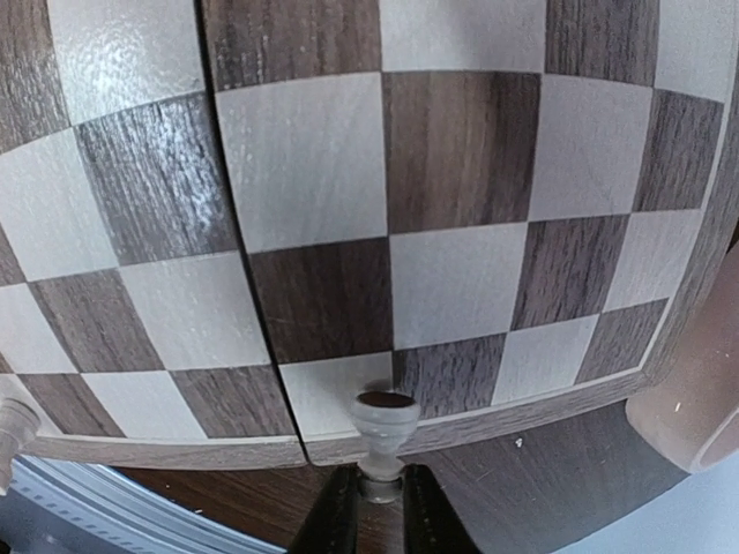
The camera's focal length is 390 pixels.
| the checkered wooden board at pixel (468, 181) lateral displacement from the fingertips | right 1.6 cm |
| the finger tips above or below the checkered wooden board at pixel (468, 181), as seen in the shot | below |
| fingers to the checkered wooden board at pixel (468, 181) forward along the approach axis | 0.9 cm |
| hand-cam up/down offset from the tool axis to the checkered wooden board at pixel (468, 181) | up 7.4 cm |
